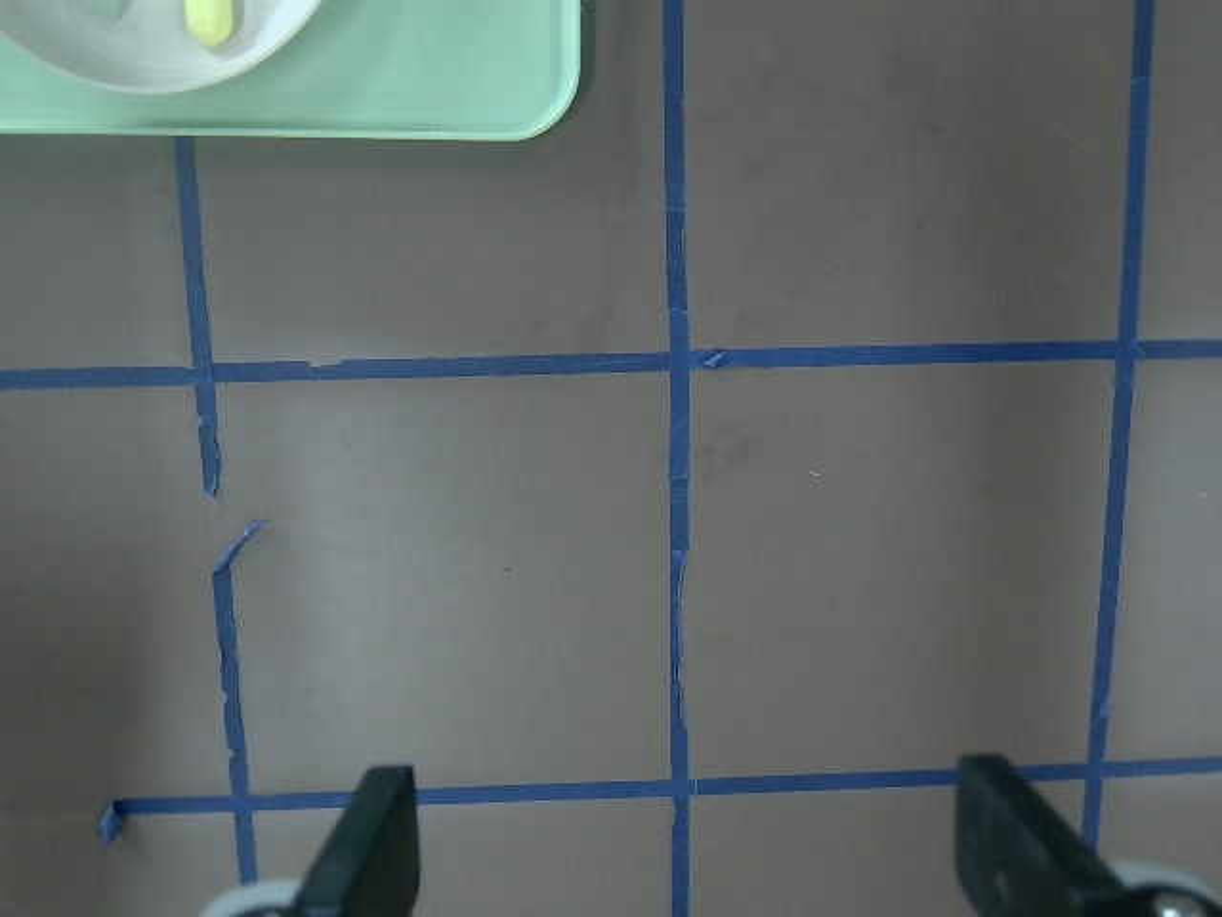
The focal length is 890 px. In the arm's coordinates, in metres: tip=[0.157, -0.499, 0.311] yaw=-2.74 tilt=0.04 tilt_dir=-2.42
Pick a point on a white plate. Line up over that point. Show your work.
White plate: pixel (128, 46)
Going straight down, the gripper lands at: (621, 516)
Offset right in the picture: about -0.233 m
Offset up in the picture: about 0.238 m
Picture right, in the arm's axes = (cos(yaw), sin(yaw)) = (cos(-2.74), sin(-2.74)) = (-0.920, -0.391)
Picture up, in the arm's axes = (-sin(yaw), cos(yaw)) = (0.391, -0.920)
Move = offset right * picture right + offset up * picture up = -0.233 * (-0.920, -0.391) + 0.238 * (0.391, -0.920) = (0.307, -0.128) m
Goal = tip + move = (0.157, -0.499) + (0.307, -0.128) = (0.464, -0.627) m
Length of the move = sqrt(0.307^2 + (-0.128)^2) = 0.333 m
Already lined up (within 0.02 m)? 0.333 >= 0.02, so no
